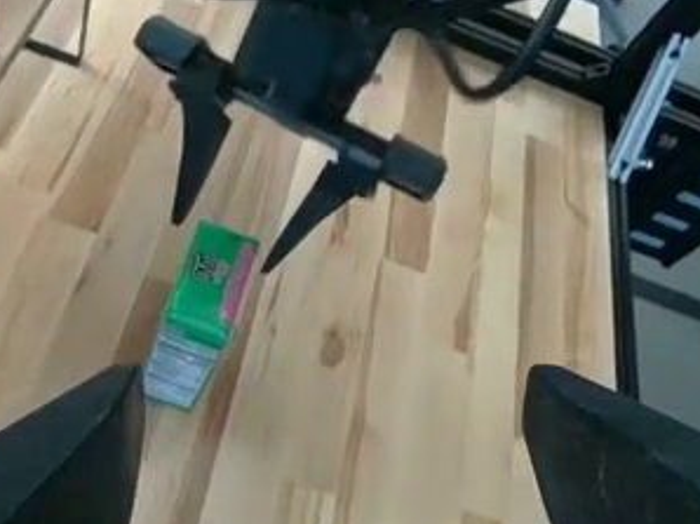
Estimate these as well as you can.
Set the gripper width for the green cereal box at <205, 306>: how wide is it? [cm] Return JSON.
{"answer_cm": 4.1}

